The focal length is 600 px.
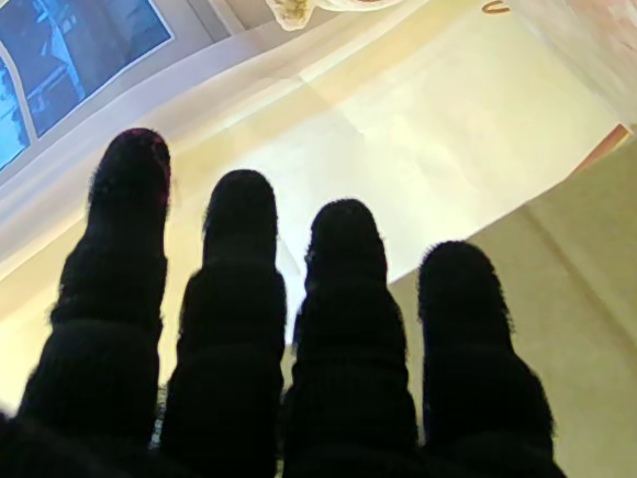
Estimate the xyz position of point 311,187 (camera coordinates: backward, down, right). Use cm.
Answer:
(-65.0, -5.6, -1.0)

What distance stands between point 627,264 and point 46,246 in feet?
2.015

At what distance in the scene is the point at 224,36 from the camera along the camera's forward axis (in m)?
0.661

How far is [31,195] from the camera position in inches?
26.56

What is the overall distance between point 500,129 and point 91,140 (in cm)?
43.7

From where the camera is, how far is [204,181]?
2.182 feet

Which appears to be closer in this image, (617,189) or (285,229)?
(617,189)

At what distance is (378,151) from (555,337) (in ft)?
1.466

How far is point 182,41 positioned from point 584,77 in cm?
40.2

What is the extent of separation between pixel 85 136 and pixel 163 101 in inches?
4.21

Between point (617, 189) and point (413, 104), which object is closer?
point (617, 189)

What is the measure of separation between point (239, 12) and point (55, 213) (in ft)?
1.055

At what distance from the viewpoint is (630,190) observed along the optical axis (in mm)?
210

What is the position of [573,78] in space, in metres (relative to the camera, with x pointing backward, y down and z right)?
(-0.592, -0.147, 0.224)

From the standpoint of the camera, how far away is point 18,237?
671 mm

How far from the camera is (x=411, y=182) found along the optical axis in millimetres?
628

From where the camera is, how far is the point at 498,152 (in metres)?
0.606

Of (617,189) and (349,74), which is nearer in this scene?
(617,189)

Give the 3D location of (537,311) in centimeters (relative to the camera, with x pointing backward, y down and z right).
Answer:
(-21.3, 2.2, 6.7)

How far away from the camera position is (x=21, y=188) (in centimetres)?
67.8

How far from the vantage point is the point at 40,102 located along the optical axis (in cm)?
68.7
